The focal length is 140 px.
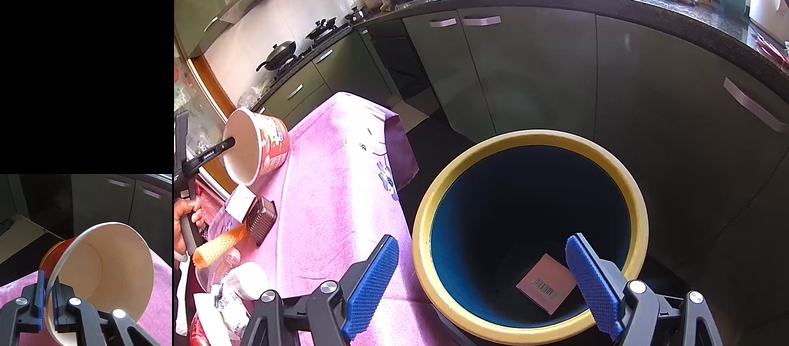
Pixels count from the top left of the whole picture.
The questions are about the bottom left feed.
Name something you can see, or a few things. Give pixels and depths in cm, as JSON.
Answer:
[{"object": "empty red noodle cup", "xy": [103, 270], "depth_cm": 19.6}]

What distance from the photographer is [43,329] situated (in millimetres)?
195

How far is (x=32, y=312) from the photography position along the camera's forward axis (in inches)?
2.85

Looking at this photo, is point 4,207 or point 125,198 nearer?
point 125,198

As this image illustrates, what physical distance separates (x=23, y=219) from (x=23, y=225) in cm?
13.7

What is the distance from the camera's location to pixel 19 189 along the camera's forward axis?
3.772ft

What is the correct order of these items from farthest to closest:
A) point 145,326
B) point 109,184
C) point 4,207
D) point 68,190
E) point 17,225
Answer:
point 17,225 → point 4,207 → point 68,190 → point 109,184 → point 145,326

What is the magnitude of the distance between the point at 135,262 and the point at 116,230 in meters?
0.050

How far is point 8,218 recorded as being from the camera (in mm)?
1444

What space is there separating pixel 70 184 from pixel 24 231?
0.846 meters

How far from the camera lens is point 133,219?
74.0 centimetres

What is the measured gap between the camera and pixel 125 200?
691 mm

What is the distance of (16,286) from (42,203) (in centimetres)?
107.9

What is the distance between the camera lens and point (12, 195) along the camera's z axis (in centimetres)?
130.3

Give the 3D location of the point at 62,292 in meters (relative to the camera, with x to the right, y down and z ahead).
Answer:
(-0.015, 0.022, 0.094)

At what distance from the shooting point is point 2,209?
1.286m

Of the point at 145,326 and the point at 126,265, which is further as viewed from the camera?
the point at 145,326

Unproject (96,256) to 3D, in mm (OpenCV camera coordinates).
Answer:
(13, -4, 185)
